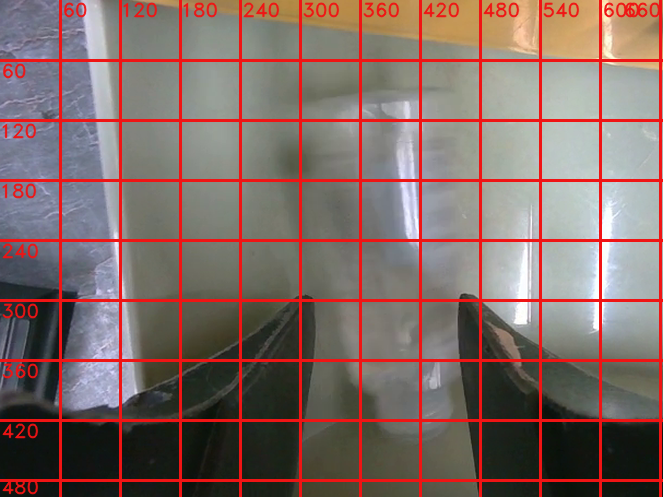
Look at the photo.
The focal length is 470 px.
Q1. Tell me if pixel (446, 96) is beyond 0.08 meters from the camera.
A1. Yes.

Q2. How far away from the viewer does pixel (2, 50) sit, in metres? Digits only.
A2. 0.170

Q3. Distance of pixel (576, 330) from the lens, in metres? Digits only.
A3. 0.182

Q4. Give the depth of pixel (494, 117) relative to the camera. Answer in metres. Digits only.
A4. 0.172

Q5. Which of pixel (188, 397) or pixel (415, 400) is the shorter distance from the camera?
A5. pixel (188, 397)

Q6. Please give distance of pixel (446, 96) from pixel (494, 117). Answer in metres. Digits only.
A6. 0.021

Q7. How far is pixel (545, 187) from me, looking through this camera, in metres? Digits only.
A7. 0.175

